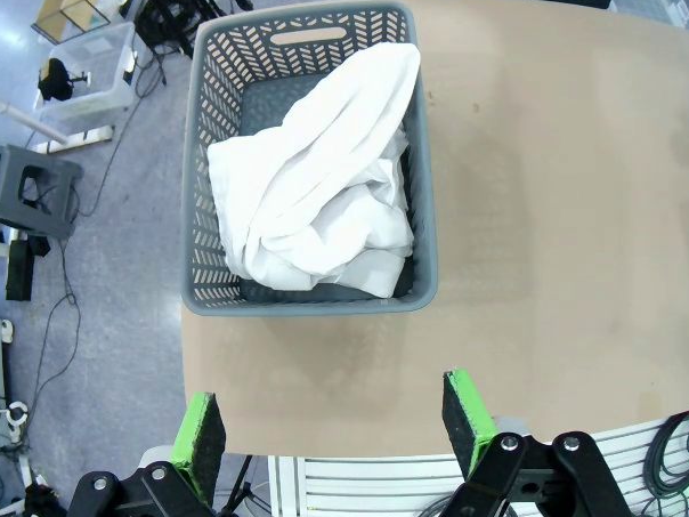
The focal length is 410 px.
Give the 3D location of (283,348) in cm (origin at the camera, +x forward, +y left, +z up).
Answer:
(46.4, 7.0, -10.4)

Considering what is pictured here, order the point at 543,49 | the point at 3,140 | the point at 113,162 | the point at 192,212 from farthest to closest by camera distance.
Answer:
the point at 3,140 → the point at 113,162 → the point at 543,49 → the point at 192,212

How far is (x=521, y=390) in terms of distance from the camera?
430 millimetres

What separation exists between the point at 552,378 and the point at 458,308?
145 mm

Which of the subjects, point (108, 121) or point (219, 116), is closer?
point (219, 116)

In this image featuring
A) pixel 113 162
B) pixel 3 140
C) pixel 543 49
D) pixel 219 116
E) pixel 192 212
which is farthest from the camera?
pixel 3 140

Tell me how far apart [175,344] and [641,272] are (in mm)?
1410

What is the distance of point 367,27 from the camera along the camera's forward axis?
1.286ft

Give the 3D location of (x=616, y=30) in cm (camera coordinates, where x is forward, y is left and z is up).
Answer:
(45.4, -41.1, 34.6)

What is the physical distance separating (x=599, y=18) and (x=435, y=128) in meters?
0.344

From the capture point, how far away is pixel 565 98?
455 mm

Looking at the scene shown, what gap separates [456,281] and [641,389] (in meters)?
0.293

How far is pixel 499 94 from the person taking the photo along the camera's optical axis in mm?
465

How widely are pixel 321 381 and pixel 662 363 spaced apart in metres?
0.443

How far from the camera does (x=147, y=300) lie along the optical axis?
4.643ft

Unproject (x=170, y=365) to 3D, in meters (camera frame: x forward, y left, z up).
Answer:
(1.381, 0.636, -0.390)

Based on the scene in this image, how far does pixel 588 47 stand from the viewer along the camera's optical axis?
1.500ft

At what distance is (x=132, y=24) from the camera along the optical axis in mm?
1399

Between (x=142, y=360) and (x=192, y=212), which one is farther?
(x=142, y=360)

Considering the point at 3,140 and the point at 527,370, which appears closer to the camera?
the point at 527,370

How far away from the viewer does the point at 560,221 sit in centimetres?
44.3

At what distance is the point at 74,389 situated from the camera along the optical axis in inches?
56.09

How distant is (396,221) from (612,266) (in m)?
0.285
